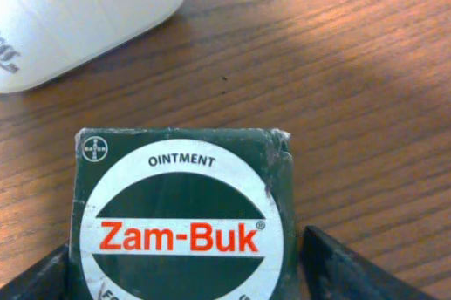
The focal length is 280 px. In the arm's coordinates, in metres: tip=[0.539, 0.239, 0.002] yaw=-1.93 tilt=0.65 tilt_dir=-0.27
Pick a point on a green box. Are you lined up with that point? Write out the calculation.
Green box: pixel (183, 239)
Going straight down, the gripper lands at: (187, 259)
Offset right in the image ≈ 0.000 m
Offset up in the image ≈ 0.008 m
Image right, in the arm's axes = (cos(yaw), sin(yaw)) = (cos(-1.93), sin(-1.93)) = (-0.352, -0.936)
Image up, in the arm's axes = (-sin(yaw), cos(yaw)) = (0.936, -0.352)
Move = offset right × image right + offset up × image up = 0.000 × (-0.352, -0.936) + 0.008 × (0.936, -0.352) = (0.007, -0.003) m
New position = tip + move = (0.539, 0.239) + (0.007, -0.003) = (0.546, 0.236) m
Length of the move = √(0.007² + (-0.003)²) = 0.008 m
Lined up (within 0.02 m)? 0.008 < 0.02, so yes
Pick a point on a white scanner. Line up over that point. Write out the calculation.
White scanner: pixel (3, 44)
Going straight down, the gripper lands at: (187, 259)
Offset right in the image ≈ -0.054 m
Offset up in the image ≈ 0.063 m
Image right, in the arm's axes = (cos(yaw), sin(yaw)) = (cos(-1.93), sin(-1.93)) = (-0.352, -0.936)
Image up, in the arm's axes = (-sin(yaw), cos(yaw)) = (0.936, -0.352)
Move = offset right × image right + offset up × image up = -0.054 × (-0.352, -0.936) + 0.063 × (0.936, -0.352) = (0.078, 0.028) m
New position = tip + move = (0.539, 0.239) + (0.078, 0.028) = (0.617, 0.267) m
Length of the move = √(0.078² + 0.028²) = 0.083 m
Lined up before moving (within 0.02 m)? 0.083 ≥ 0.02, so no
